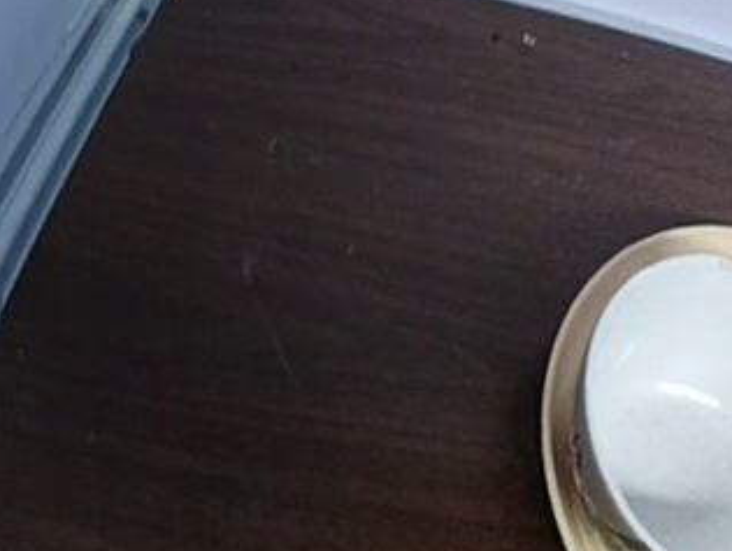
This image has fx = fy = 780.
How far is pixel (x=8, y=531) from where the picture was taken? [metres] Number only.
0.238
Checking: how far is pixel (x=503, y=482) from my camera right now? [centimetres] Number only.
27.6
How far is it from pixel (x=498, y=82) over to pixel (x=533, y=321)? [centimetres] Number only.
14.1
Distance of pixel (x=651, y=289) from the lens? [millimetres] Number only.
246
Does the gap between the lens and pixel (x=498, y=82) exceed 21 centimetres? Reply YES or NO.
YES
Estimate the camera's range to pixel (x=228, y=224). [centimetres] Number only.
32.1
